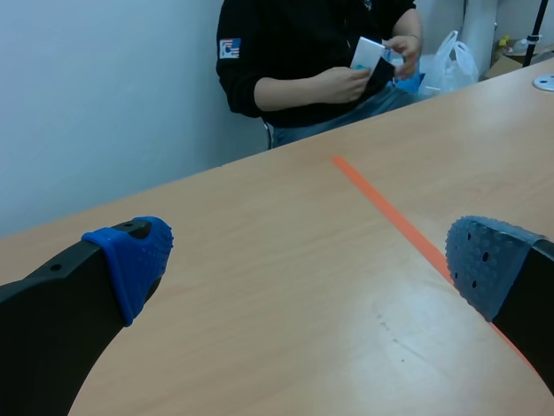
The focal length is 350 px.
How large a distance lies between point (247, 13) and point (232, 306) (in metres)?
0.748

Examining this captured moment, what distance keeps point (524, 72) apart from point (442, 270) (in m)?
0.582

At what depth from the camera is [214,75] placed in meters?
0.972

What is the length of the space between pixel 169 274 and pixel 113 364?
4.76 inches

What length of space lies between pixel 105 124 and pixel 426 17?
7.386 feet

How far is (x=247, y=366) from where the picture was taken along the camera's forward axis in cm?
33.2

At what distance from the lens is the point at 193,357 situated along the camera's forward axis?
35.0 centimetres

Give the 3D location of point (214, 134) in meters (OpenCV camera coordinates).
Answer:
(-0.188, -0.220, 1.050)

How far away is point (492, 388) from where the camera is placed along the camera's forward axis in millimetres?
279

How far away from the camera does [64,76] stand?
770mm

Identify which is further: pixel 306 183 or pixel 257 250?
pixel 306 183

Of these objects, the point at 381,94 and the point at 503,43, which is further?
the point at 503,43

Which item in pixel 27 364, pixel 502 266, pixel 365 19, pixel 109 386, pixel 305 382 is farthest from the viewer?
pixel 365 19

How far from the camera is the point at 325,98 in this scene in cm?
84.9

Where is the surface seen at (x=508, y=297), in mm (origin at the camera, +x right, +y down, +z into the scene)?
(58, 22, 85)

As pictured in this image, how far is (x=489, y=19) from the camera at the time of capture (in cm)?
197.5

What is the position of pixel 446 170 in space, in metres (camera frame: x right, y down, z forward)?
(0.250, -0.055, 0.509)

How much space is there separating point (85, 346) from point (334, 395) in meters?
0.273

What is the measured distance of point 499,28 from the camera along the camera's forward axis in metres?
2.159

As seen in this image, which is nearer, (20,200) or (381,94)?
(20,200)

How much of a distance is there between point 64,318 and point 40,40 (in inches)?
34.15

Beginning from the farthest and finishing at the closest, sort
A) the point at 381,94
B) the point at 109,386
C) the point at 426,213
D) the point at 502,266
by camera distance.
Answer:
1. the point at 381,94
2. the point at 426,213
3. the point at 109,386
4. the point at 502,266

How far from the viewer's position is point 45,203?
2.786ft
